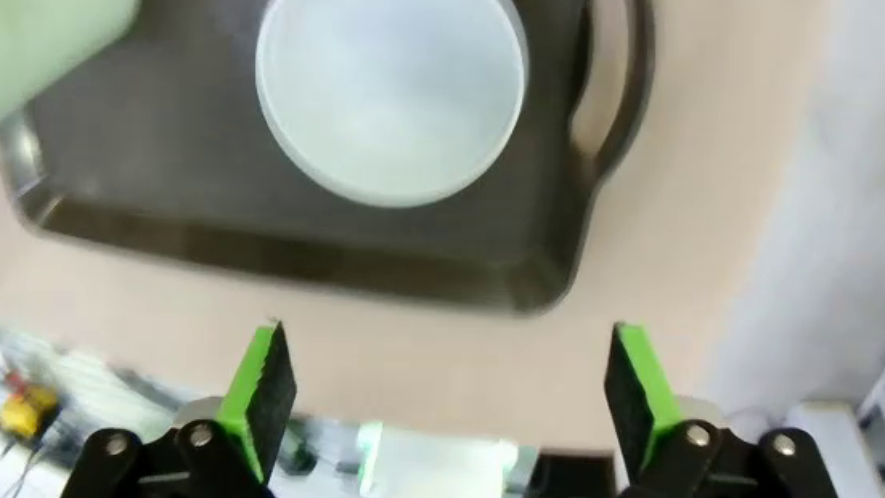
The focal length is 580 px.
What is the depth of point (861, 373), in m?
1.509
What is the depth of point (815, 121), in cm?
115.3
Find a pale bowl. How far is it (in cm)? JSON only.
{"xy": [392, 68], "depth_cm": 24.7}
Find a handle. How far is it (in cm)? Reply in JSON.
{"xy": [604, 84], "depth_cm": 27.0}
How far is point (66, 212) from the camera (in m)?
0.356
